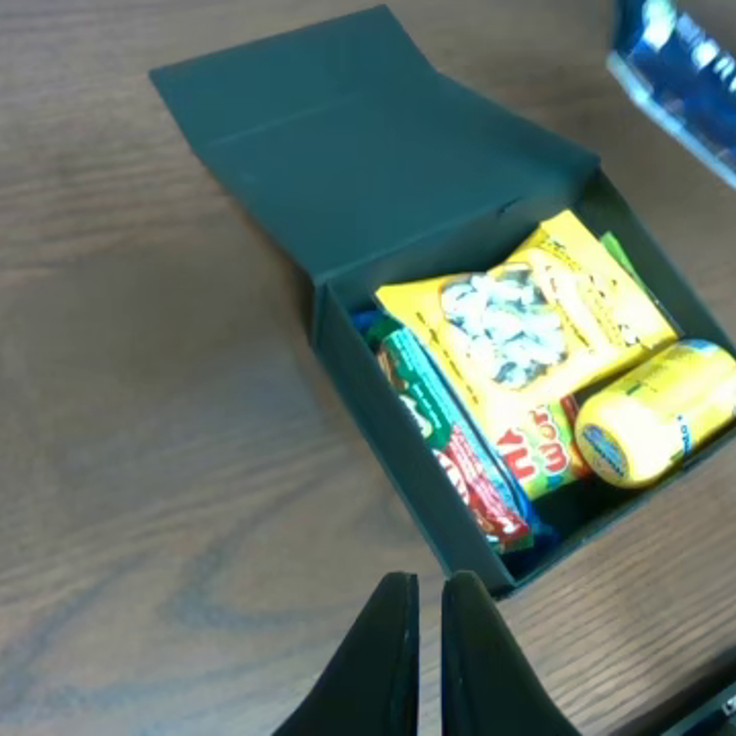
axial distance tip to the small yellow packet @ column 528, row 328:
30 cm
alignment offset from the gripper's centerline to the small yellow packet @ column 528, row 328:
6 cm to the right, 8 cm down
